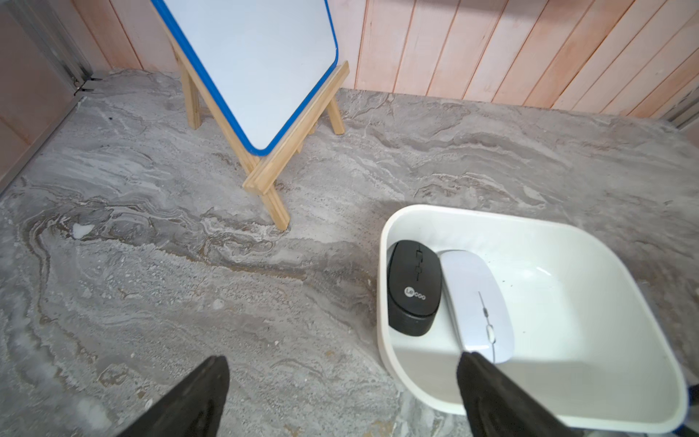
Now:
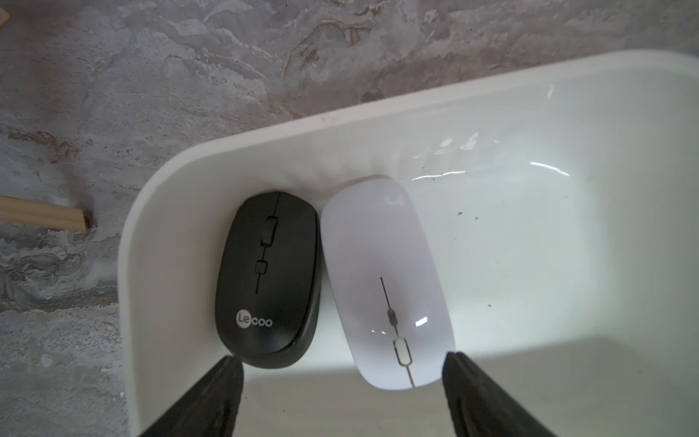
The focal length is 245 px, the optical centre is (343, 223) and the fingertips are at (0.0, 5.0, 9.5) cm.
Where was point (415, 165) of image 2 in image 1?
[483, 252]
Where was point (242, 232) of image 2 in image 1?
[403, 253]
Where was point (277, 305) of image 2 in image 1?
[428, 290]
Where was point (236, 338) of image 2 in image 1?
[399, 302]
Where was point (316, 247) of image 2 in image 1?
[441, 273]
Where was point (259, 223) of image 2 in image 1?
[412, 251]
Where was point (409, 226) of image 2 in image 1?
[486, 275]
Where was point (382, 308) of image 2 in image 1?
[480, 306]
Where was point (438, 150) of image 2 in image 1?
[497, 246]
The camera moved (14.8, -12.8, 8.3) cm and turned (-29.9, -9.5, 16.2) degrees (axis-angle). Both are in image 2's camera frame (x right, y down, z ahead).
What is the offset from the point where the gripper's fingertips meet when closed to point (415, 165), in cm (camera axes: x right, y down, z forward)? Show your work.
Match in image 1: (483, 252)
Lens distortion: small
Corrected for the turn = (483, 252) rotated by (29.9, 9.5, -16.2) degrees = (551, 53)
Parallax in x = 551 − 415 = 136 px
Pixels from centre = 551 − 343 = 208 px
Depth = (focal length × move right − pixels from centre × move ahead) ÷ parallax = (245 × 14.8 − 208 × 8.3) ÷ 136 = (3626 − 1726.4) ÷ 136 = 1899.6 ÷ 136 = 14.0 cm
Right of the camera ≈ 4.1 cm
Down from the camera ≈ -3.1 cm
Offset = (right, down, depth) − fingertips = (4.1, -3.1, 14.0) − (0.0, 5.0, 9.5) = (4.1, -8.1, 4.5) cm
Between the fingers? no
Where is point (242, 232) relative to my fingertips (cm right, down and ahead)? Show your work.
Match in image 1: (403, 253)
Lens distortion: small
Corrected for the turn = (403, 253) rotated by (29.9, 9.5, -16.2) degrees = (444, 90)
Parallax in x = 444 − 242 = 202 px
Pixels from centre = 444 − 343 = 101 px
Depth = (focal length × move right − pixels from centre × move ahead) ÷ parallax = (245 × 14.8 − 101 × 8.3) ÷ 202 = (3626 − 838.3) ÷ 202 = 2787.7 ÷ 202 = 13.8 cm
Right of the camera = (x − centre x) × depth ÷ focal length = (242 − 343) × 13.8 ÷ 245 = -5.7 cm
Down from the camera = (y − centre y) × depth ÷ focal length = (232 − 223) × 13.8 ÷ 245 = 0.5 cm
Offset = (right, down, depth) − fingertips = (-5.7, 0.5, 13.8) − (0.0, 5.0, 9.5) = (-5.7, -4.5, 4.3) cm
Between the fingers? no
